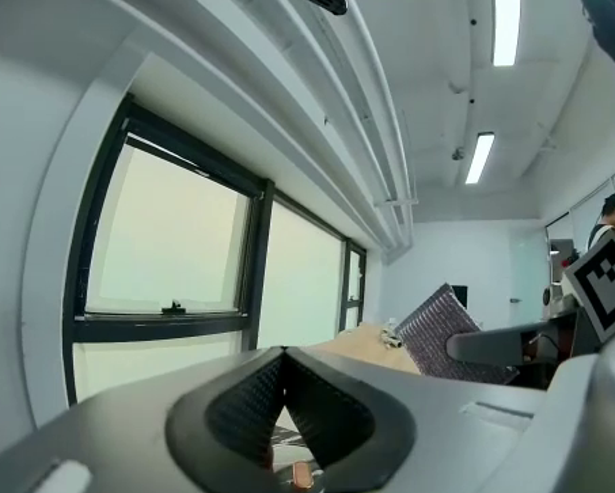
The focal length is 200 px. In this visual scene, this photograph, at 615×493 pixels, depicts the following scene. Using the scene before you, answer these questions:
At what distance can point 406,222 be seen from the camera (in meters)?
2.522

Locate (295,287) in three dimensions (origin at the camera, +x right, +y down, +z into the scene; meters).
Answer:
(-0.098, 0.336, 1.663)

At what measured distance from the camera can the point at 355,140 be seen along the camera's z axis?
1.121 meters

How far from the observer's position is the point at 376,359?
107.8 centimetres

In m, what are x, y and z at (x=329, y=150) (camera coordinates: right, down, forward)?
(0.154, -0.645, 1.306)

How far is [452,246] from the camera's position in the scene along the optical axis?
3.504 m

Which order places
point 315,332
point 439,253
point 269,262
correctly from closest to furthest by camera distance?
point 269,262 < point 315,332 < point 439,253

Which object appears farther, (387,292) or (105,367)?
(387,292)

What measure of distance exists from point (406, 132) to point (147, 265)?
316.4 cm

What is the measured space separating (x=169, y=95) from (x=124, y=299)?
0.826 m

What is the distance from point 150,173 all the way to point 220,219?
43.3 cm

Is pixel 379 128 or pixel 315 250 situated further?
pixel 315 250

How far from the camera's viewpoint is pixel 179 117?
2.259 ft

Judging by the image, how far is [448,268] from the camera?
3461mm

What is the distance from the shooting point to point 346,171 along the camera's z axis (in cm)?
156.1

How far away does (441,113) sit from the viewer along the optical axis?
2.096m

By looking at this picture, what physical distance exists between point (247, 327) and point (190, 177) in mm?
878

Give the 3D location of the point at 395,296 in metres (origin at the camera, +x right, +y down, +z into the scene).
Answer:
(1.687, 0.945, 3.740)

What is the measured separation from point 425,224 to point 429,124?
202.3cm

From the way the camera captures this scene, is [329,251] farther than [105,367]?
Yes

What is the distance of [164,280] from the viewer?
77.9 cm

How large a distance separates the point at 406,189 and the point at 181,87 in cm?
169.4

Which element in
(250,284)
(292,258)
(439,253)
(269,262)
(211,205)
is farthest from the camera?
(439,253)
